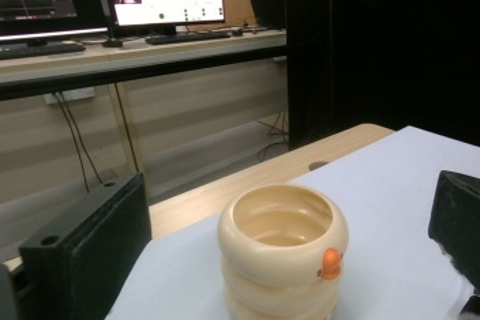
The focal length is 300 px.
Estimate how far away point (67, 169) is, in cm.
122.8
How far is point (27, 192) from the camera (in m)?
1.159
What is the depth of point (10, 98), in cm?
76.7
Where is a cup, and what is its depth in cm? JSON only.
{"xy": [282, 262], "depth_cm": 19.4}
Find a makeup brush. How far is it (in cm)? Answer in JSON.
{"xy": [475, 311], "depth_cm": 24.2}
